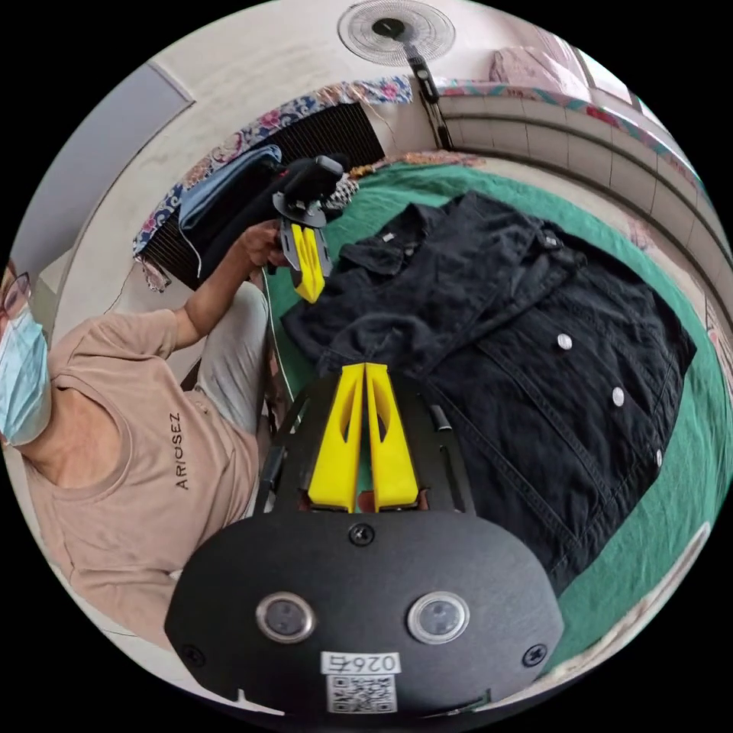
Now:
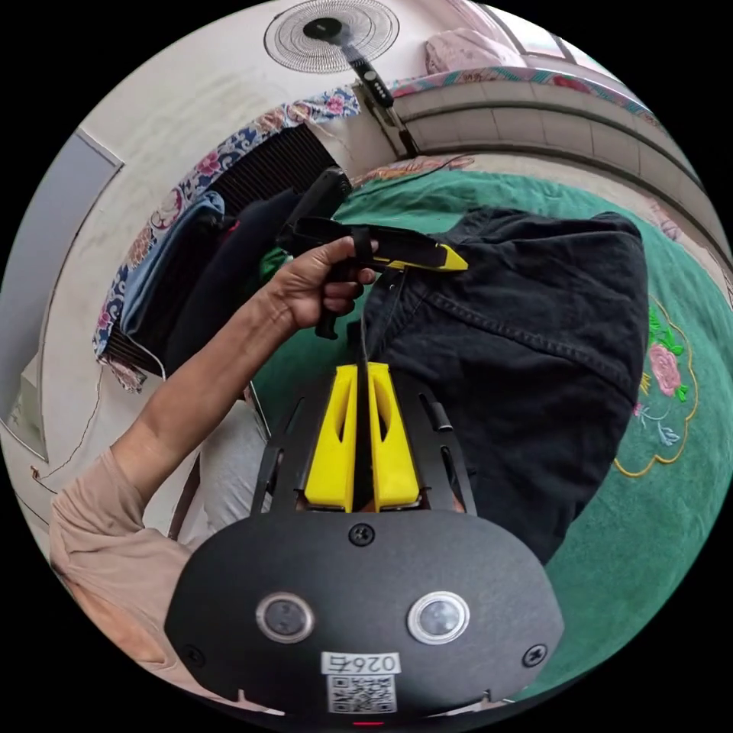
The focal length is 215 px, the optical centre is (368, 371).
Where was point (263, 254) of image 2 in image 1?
hidden
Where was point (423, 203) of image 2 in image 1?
[426, 186]
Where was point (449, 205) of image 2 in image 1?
[443, 190]
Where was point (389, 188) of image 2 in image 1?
[409, 171]
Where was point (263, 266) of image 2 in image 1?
hidden
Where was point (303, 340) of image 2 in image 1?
hidden
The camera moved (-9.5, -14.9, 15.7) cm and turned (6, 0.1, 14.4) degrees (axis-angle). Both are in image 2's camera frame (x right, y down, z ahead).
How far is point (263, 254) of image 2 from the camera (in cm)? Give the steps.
In image 1: hidden, so can't triangulate
Depth by eye: about 40.1 cm
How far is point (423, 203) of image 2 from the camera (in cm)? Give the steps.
In image 1: (426, 186)
Lens distortion: too large to triangulate
Depth by eye: about 42.5 cm
